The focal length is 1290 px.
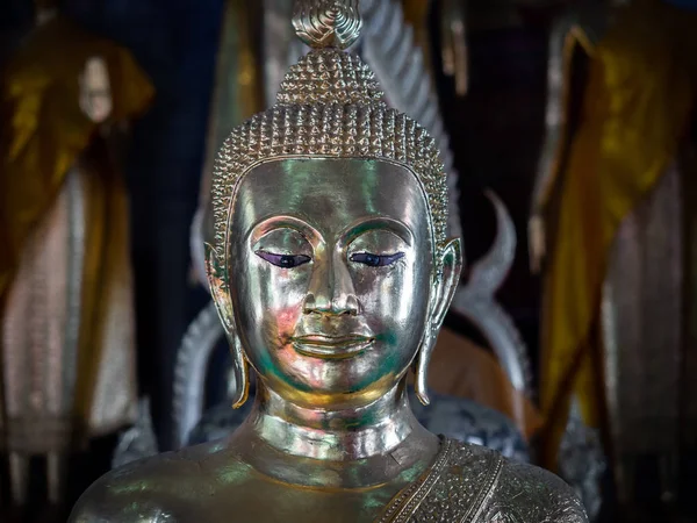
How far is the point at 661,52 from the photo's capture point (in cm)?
336

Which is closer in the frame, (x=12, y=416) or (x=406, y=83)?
(x=406, y=83)

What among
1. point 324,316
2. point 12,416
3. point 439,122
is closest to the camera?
point 324,316

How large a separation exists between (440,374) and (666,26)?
128 centimetres

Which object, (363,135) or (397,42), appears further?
(397,42)

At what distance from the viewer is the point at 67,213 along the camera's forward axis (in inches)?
141

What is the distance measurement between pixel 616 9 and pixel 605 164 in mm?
438

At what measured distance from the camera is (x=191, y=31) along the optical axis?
12.6 ft

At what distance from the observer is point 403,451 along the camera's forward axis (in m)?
1.63

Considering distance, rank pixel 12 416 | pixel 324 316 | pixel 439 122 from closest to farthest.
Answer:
pixel 324 316 < pixel 439 122 < pixel 12 416

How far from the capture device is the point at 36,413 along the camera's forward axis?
3549 mm

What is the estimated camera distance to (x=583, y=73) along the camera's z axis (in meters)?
3.61

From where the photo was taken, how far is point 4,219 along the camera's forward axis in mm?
3500

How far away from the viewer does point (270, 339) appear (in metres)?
1.54

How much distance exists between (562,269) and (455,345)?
0.85m

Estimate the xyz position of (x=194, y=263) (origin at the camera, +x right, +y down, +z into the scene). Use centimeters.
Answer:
(-39, 0, 329)

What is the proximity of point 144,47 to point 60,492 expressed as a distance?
133 centimetres

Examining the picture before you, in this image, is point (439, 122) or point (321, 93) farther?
point (439, 122)

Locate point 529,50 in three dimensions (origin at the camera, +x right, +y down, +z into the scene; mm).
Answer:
(520, -607, 3713)

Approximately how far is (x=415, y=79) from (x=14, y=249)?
1.23m

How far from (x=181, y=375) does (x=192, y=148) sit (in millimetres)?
798

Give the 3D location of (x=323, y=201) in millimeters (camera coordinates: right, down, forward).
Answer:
(-30, -72, 1543)

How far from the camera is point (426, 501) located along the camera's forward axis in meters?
1.56
